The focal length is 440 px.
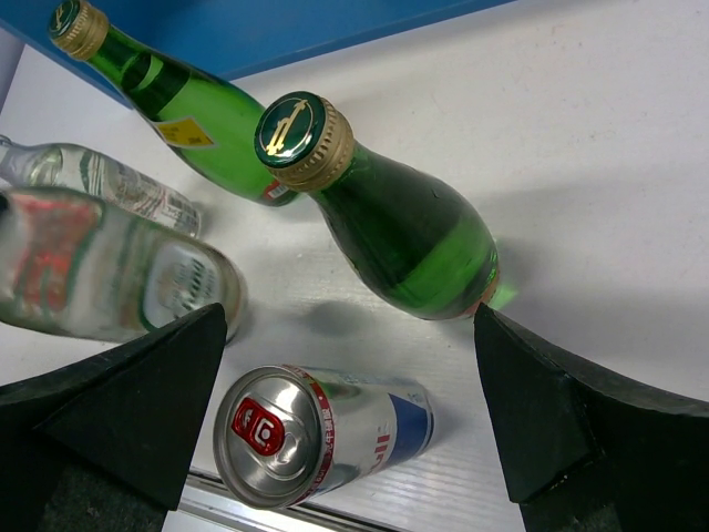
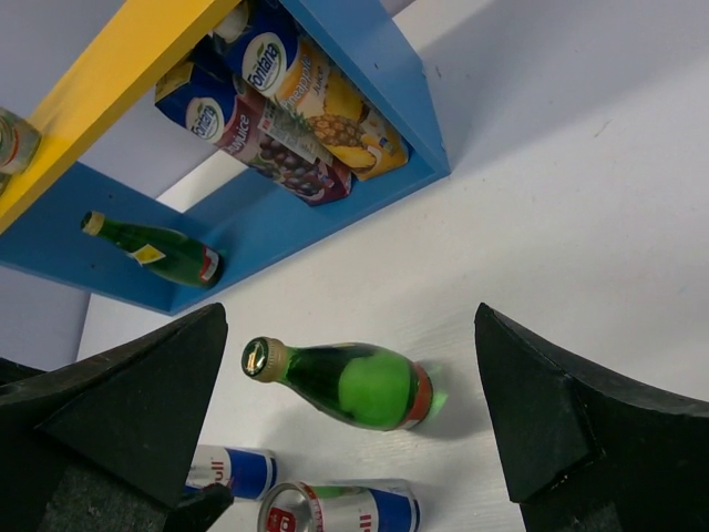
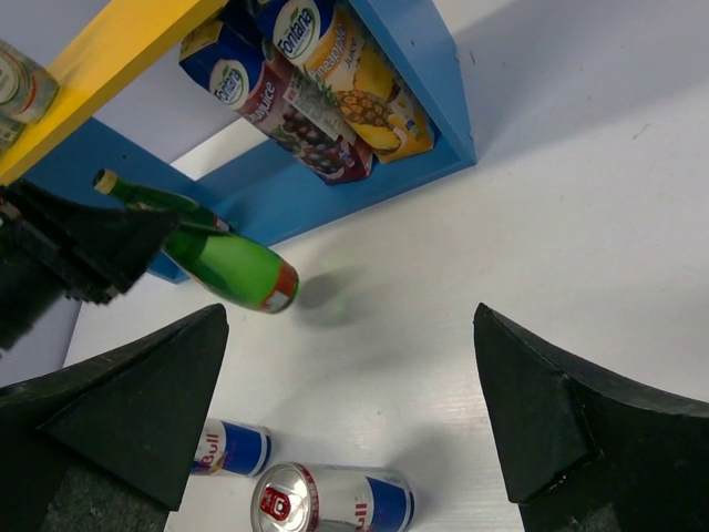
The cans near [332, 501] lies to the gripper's left.
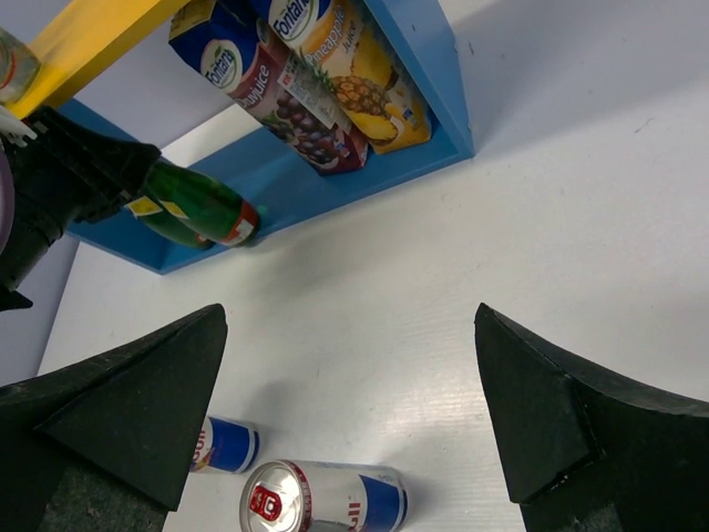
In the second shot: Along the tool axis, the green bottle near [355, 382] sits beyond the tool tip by 2.0 inches.
